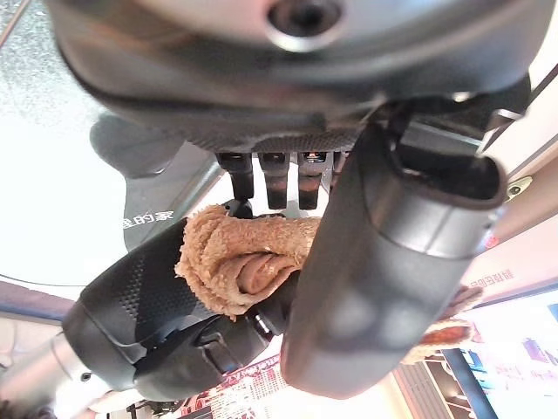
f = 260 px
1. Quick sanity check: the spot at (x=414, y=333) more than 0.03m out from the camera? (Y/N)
Y
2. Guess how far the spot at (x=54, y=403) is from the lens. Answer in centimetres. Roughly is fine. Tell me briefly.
The estimated depth of the spot at (x=54, y=403) from the camera is 16cm.
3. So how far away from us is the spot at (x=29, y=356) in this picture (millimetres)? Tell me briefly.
Relative to the camera, the spot at (x=29, y=356) sits at a depth of 168mm.
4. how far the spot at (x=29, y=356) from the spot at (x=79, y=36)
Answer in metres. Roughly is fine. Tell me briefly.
The actual distance between the spot at (x=29, y=356) and the spot at (x=79, y=36) is close to 0.22m.
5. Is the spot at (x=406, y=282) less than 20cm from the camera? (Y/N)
Y
